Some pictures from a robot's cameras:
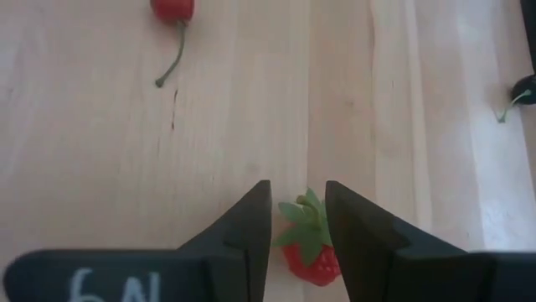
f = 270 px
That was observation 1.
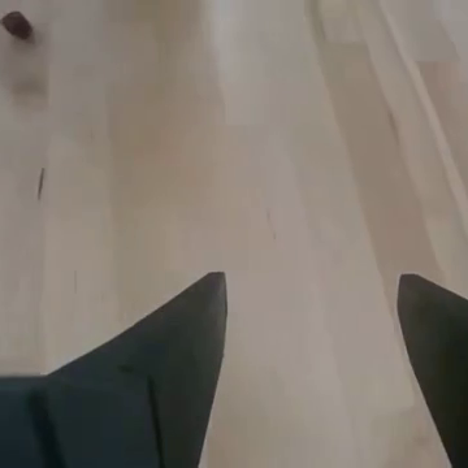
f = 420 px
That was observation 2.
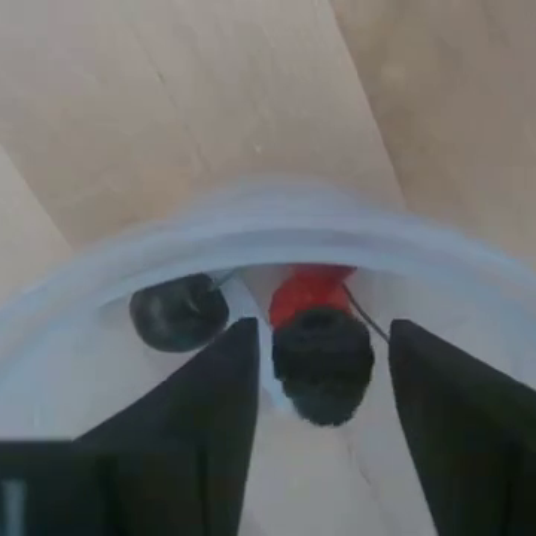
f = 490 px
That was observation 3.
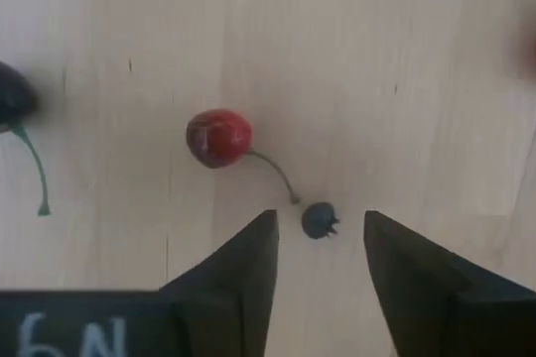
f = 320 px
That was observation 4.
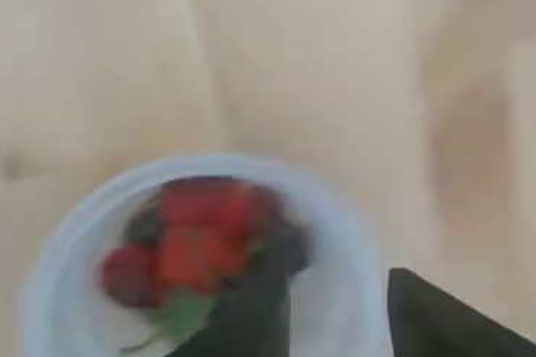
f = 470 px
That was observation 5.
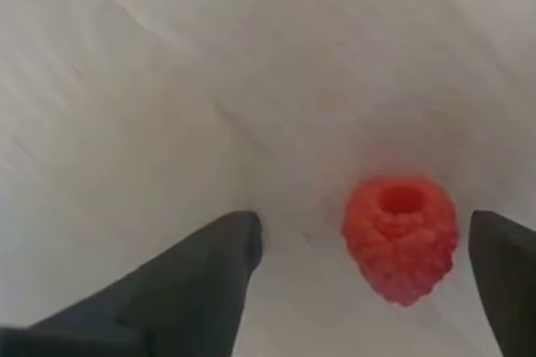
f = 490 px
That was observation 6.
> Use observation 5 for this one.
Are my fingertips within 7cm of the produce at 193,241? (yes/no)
No.
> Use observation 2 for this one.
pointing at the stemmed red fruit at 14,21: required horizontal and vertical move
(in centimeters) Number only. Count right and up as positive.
(-22.0, +9.8)
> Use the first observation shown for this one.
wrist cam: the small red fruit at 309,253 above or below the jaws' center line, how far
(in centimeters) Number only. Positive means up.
-3.1
